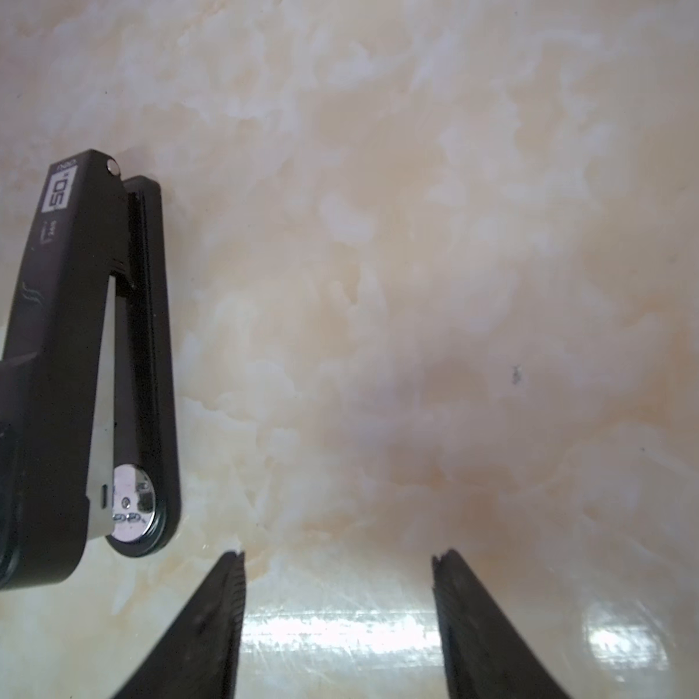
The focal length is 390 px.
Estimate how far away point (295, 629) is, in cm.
14.2
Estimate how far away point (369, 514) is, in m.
0.14
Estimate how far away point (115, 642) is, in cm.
16.6
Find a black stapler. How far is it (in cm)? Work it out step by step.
Position in the image: (62, 484)
Opposite edges: (44, 187), (69, 573)
Span in pixels = √((69 − 44)² + (573 − 187)²) = 387 px
True span ≈ 13.2 cm
Distance = focal length × true span ÷ span in pixels = 390 × 13.2 ÷ 387 = 13.3 cm
